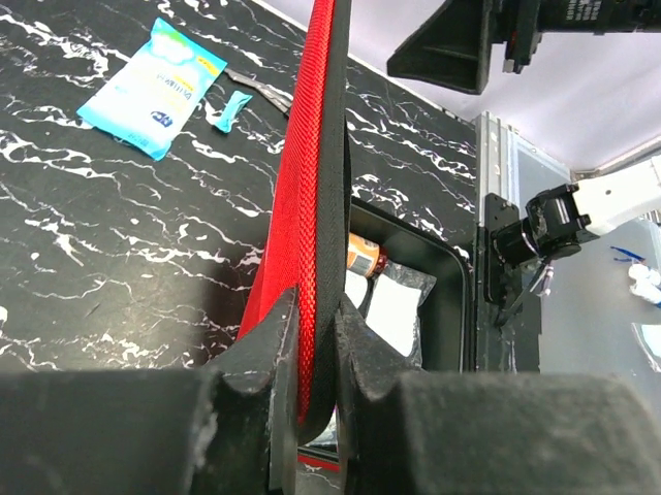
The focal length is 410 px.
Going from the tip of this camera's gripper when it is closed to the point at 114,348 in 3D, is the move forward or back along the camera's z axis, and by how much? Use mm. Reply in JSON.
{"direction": "forward", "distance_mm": 211}

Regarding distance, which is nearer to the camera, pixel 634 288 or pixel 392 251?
pixel 392 251

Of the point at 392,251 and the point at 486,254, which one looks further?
the point at 486,254

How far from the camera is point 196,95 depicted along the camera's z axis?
49.0cm

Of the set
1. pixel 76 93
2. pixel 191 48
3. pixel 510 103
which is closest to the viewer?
pixel 76 93

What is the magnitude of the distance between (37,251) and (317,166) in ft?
1.122

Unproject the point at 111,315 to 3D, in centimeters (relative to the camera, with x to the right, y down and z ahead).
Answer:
(-19.4, 6.0, 36.9)

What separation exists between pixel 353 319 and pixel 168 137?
41.7cm

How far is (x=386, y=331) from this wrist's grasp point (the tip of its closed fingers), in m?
0.336

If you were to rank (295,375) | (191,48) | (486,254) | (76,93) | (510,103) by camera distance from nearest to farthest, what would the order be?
(295,375), (76,93), (191,48), (486,254), (510,103)

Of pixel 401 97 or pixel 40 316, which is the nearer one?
pixel 40 316

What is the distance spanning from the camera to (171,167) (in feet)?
1.470

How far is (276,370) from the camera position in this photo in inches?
3.06

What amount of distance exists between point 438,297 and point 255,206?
0.242 metres

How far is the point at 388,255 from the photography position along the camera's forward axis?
19.67 inches

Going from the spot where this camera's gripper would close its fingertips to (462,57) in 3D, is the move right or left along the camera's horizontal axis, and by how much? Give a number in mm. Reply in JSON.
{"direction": "right", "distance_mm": 95}

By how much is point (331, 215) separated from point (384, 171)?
0.483 m

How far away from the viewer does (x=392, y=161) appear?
610mm

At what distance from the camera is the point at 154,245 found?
0.409m

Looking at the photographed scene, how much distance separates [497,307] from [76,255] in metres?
0.539

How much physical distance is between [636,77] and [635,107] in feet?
0.212

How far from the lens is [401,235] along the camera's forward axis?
18.43 inches

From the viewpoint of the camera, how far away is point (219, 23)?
1.829 ft

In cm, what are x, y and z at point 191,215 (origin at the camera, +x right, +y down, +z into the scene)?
(-14.2, -3.8, 43.8)

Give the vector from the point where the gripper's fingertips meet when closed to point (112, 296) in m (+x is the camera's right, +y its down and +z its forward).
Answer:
(-0.195, 0.024, 0.225)

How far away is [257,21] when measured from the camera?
1.942ft

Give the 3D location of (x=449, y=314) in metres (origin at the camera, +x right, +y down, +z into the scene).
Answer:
(0.144, 0.073, 0.461)
